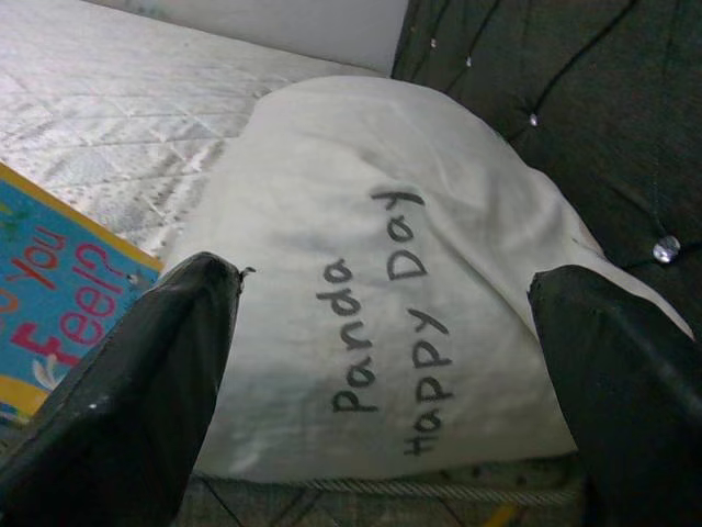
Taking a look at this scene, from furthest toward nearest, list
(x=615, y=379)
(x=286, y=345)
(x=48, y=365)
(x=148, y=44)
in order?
1. (x=148, y=44)
2. (x=48, y=365)
3. (x=286, y=345)
4. (x=615, y=379)

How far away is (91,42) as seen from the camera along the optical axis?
979 millimetres

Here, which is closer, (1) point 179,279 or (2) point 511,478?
(1) point 179,279

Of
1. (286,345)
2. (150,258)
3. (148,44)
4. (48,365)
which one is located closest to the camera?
(286,345)

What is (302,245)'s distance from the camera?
26.2 cm

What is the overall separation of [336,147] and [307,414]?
0.194 m

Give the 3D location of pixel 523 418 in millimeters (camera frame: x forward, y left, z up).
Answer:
(255, -98, -91)

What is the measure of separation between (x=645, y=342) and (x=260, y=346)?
19.6 centimetres

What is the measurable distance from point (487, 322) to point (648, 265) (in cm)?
15.9

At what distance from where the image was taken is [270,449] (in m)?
0.245

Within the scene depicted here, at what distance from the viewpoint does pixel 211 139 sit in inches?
27.44

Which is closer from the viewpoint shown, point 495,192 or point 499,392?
point 499,392

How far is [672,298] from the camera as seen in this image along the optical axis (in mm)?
295

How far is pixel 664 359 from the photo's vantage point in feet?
0.209

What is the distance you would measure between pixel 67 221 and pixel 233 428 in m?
0.222

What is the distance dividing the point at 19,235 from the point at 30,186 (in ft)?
0.150

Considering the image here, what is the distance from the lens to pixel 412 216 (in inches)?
10.47

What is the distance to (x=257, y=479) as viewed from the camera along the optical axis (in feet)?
0.847

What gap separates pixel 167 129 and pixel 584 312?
2.381ft

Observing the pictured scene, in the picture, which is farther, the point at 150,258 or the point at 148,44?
the point at 148,44

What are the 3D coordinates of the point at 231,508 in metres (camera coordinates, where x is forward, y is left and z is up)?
(0.271, 0.073, -0.152)

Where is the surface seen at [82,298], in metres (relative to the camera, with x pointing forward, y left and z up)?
(0.323, 0.195, -0.029)

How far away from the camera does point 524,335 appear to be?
0.245 metres
